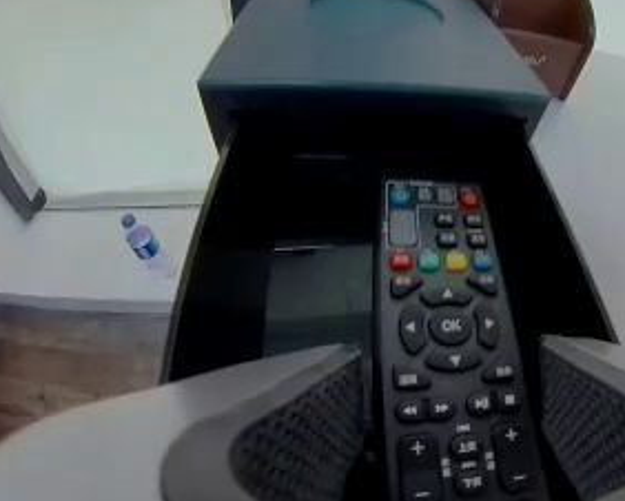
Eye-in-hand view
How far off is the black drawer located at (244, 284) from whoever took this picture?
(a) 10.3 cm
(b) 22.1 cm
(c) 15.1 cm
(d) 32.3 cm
c

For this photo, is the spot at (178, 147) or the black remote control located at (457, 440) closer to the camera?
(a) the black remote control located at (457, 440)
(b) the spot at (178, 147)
a

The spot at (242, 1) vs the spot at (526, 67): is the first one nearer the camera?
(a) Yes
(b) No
b

